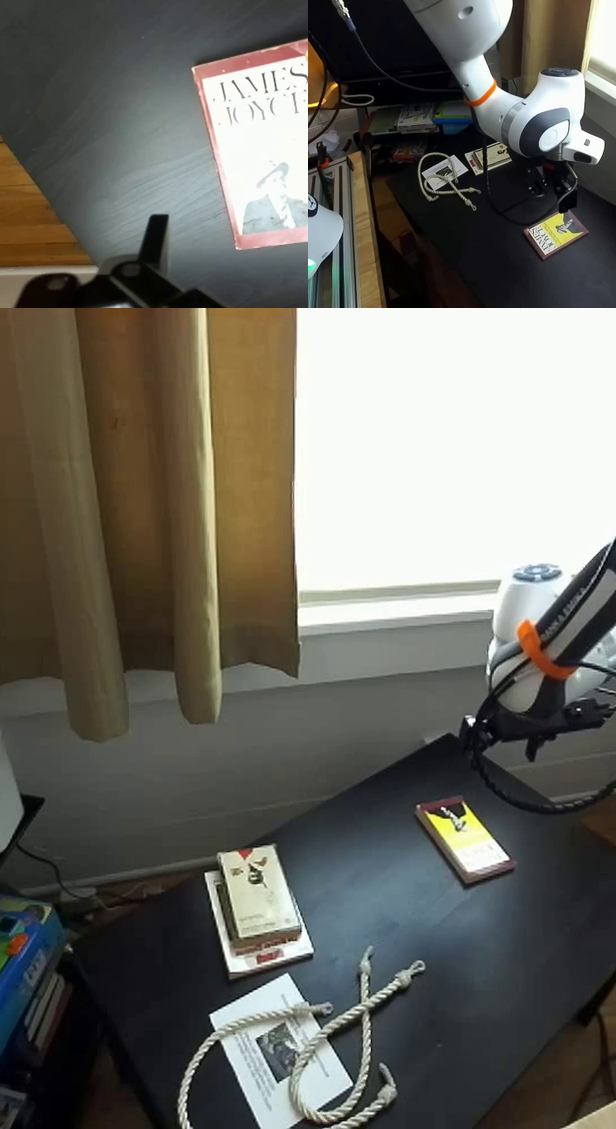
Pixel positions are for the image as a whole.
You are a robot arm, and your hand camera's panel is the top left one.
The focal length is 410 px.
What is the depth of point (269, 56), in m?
0.35
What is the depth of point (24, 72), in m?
0.38
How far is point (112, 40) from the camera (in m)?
0.36
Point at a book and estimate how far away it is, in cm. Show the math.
Location: (271, 147)
Opposite edges: (255, 51), (282, 244)
Size in the image = sqrt((282 - 255)**2 + (244 - 51)**2) = 195 px
True size ~ 19.2 cm
Depth = focal length * true size / size in the image = 410 * 19.2 / 195 = 40.4 cm
